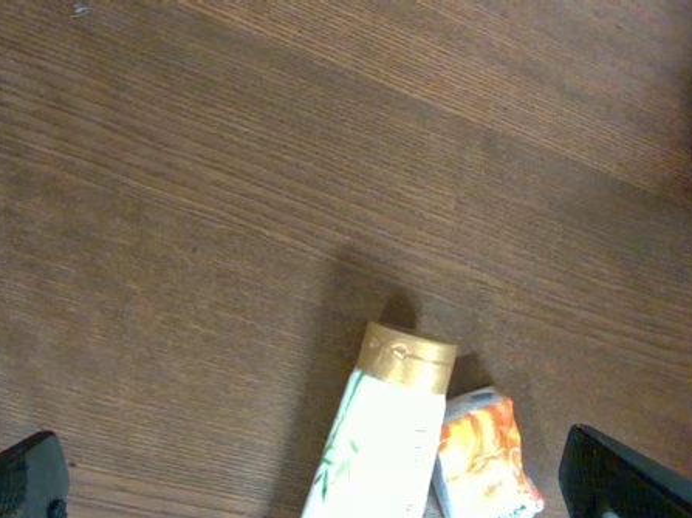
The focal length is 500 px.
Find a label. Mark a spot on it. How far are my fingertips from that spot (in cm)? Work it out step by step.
Where the fingertips would meet: pixel (312, 457), depth: about 9.5 cm
Label: pixel (366, 503), depth: about 24.3 cm
Forward = object depth - fingertip depth = 24.3 - 9.5 = 14.8 cm
Right of the fingertips: about 2.4 cm
Down from the fingertips: about 7.5 cm
Distance = sqrt(forward^2 + right^2 + down^2) = sqrt(14.8^2 + 2.4^2 + 7.5^2) = 16.8 cm
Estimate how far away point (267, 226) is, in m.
0.27
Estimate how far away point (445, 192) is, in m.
0.29
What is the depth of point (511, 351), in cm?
30.0
